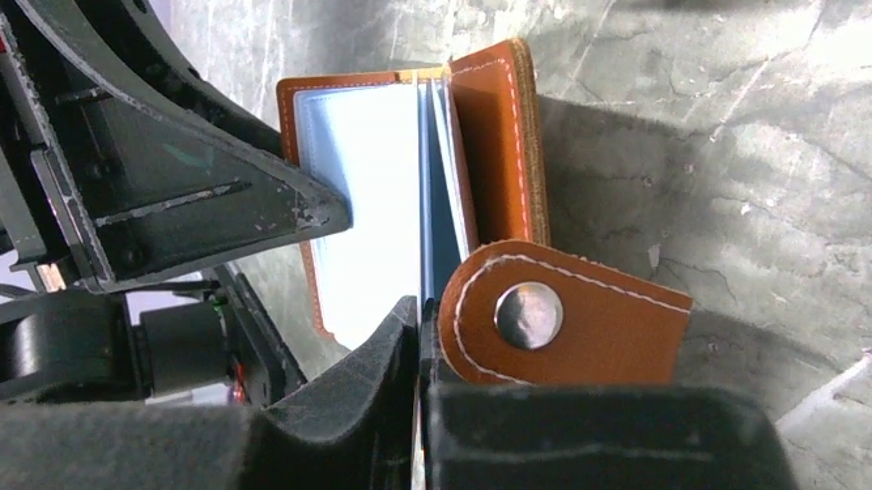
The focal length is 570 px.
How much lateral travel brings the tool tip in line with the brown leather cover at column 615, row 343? Right: 0.032 metres.
